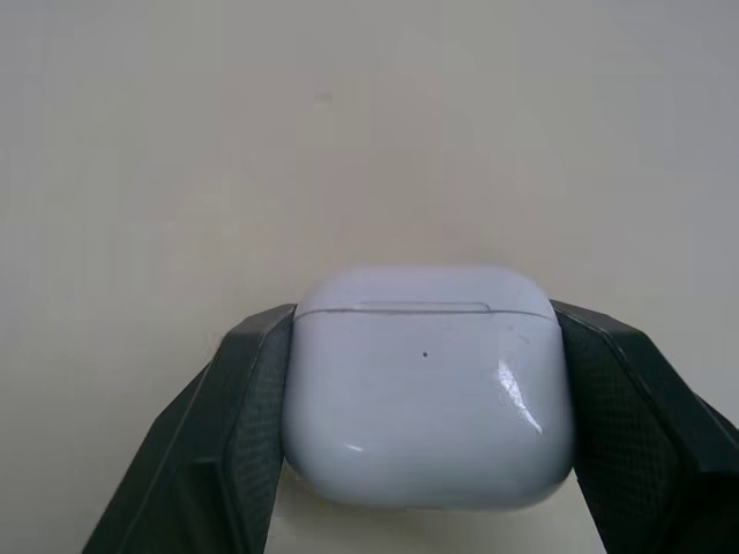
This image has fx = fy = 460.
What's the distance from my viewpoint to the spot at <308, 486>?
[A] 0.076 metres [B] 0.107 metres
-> A
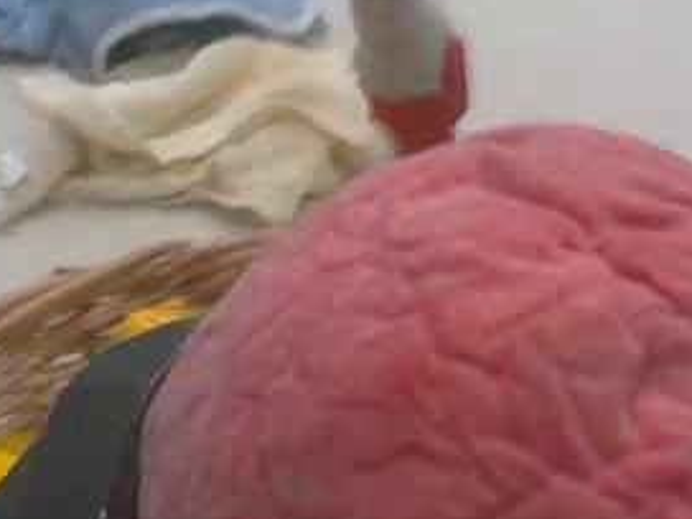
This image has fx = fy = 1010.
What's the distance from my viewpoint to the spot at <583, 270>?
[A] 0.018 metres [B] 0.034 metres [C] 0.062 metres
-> C
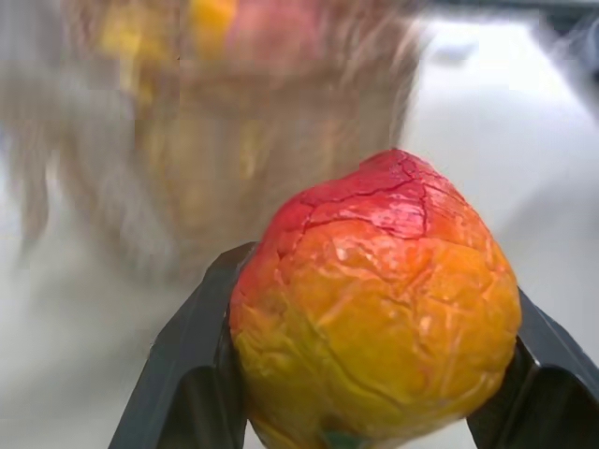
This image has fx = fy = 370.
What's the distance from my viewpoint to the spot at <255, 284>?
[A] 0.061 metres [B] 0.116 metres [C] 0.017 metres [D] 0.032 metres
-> A
